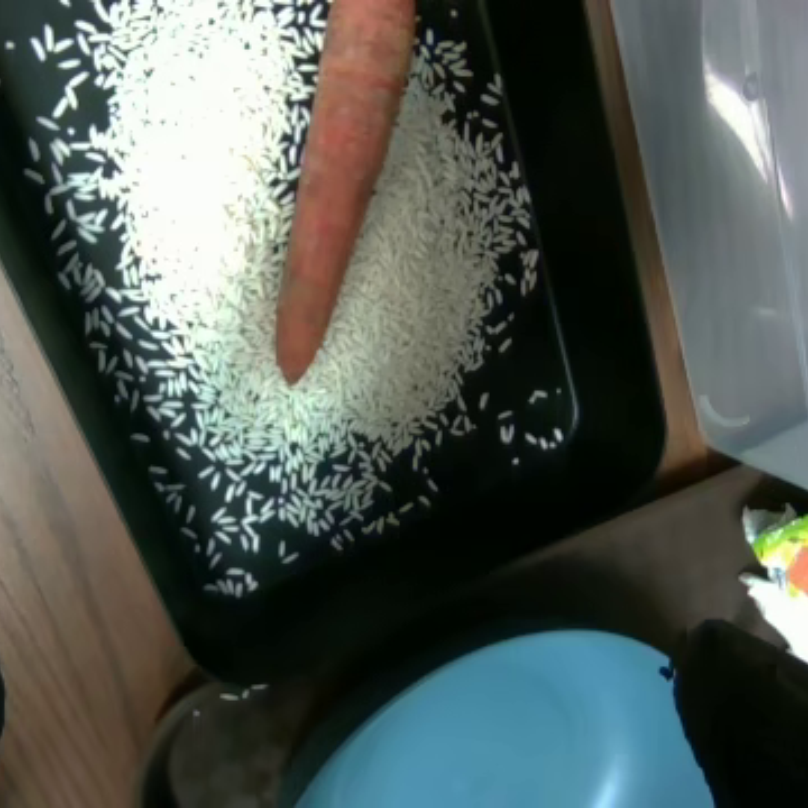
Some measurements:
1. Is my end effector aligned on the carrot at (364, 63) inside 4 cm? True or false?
false
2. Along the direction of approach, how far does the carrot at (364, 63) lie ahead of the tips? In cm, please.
approx. 16.7 cm
